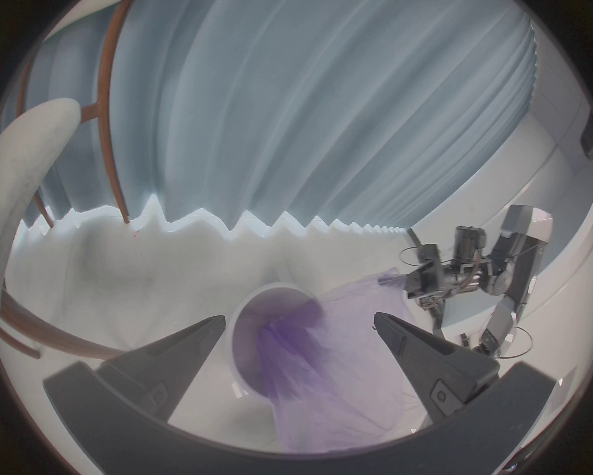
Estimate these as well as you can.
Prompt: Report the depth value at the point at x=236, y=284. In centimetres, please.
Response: 50.3cm

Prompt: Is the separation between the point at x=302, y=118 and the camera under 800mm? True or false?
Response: true

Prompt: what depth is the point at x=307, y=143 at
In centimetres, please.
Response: 43.8cm

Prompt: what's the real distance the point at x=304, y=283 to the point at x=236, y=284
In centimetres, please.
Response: 27.9cm

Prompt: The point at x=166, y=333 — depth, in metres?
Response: 0.308m

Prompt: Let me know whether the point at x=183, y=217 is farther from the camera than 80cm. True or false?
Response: false

